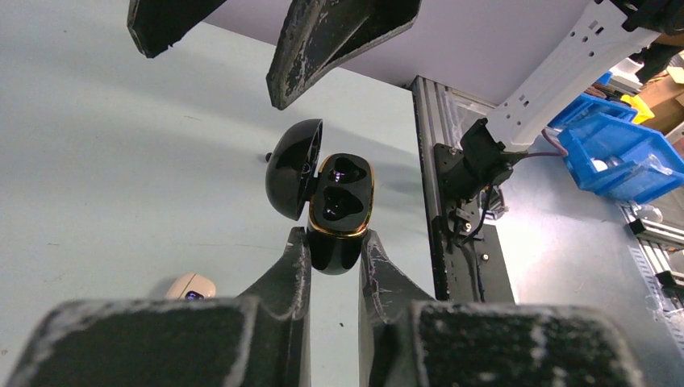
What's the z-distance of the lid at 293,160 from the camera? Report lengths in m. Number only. 0.122
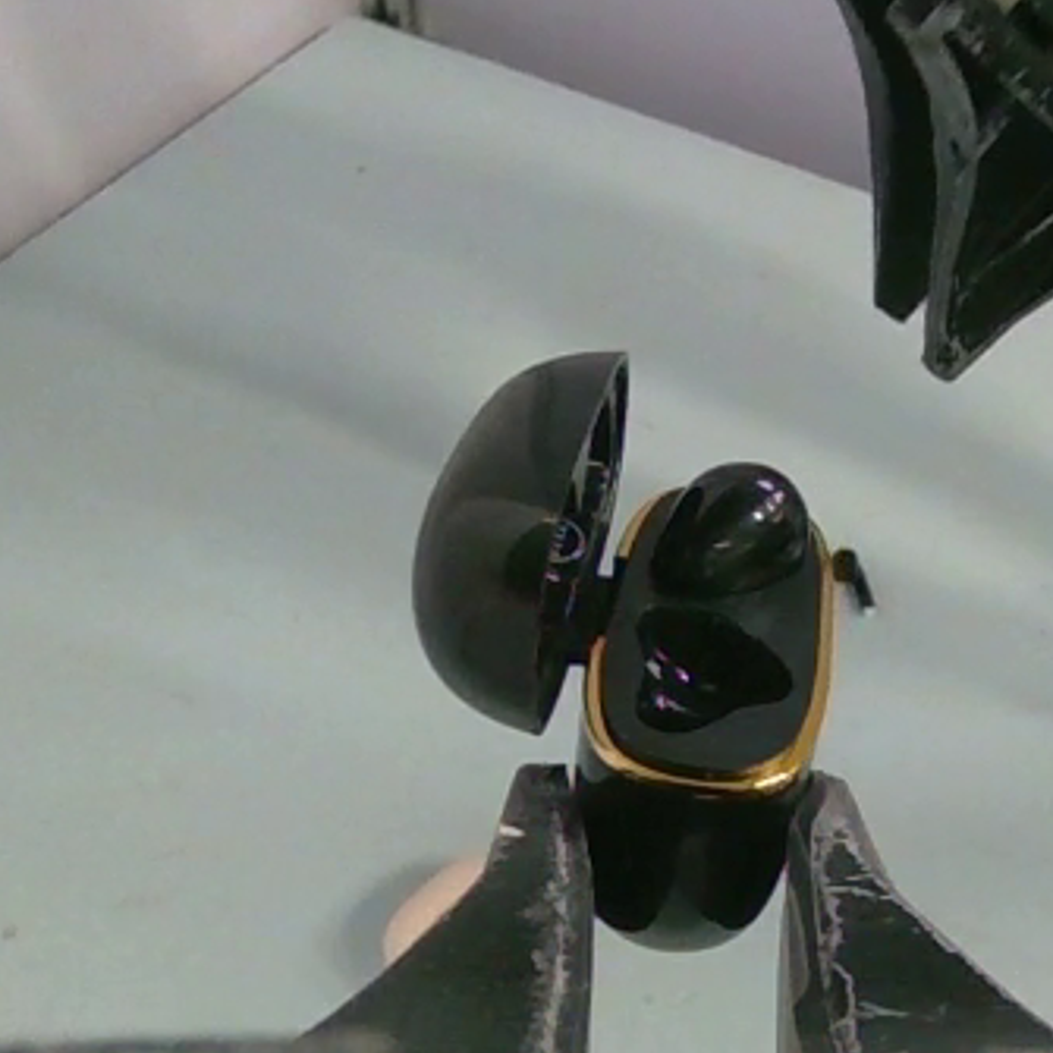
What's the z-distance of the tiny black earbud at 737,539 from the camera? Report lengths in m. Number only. 0.124
